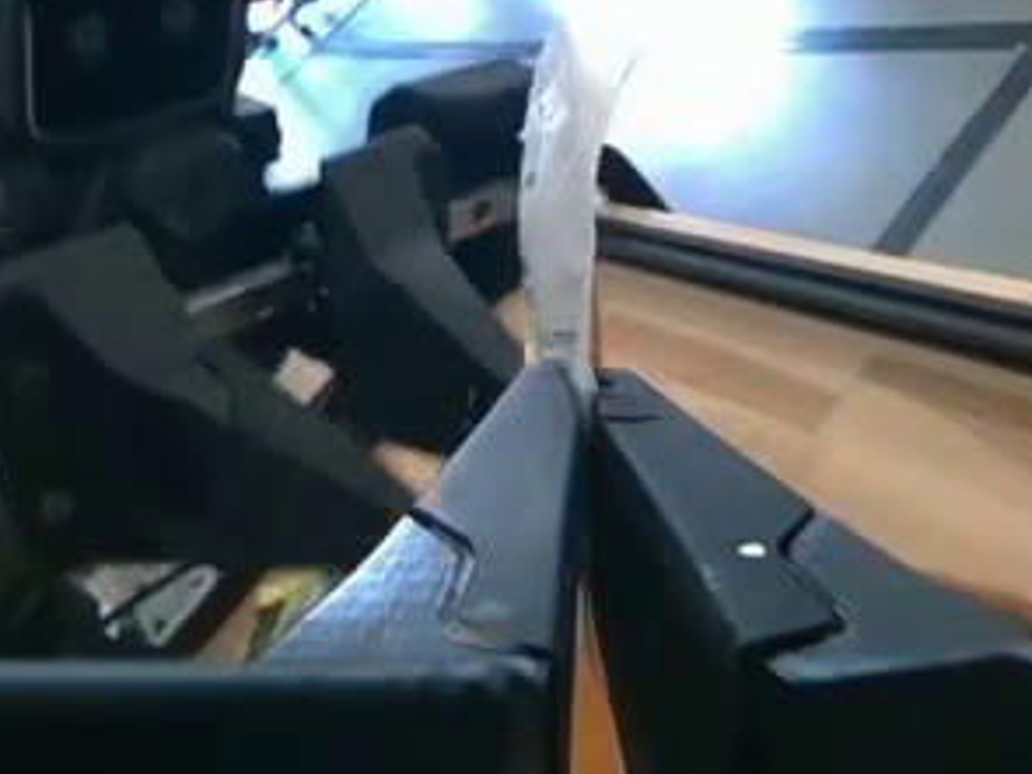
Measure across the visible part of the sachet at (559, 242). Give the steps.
Physical size: about 2.9 cm
Endpoints: (544, 360), (587, 37)
Apparent size = sqrt((587 - 544)^2 + (360 - 37)^2) = 326 px
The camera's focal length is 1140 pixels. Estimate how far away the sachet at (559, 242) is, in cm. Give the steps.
Depth = focal length * physical size / apparent size = 1140 * 2.9 / 326 = 10.1 cm
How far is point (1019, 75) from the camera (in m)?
1.900
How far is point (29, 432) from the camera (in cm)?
18.1
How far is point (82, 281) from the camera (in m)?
0.182
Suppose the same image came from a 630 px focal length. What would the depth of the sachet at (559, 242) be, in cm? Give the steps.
Depth = focal length * physical size / apparent size = 630 * 2.9 / 326 = 5.6 cm
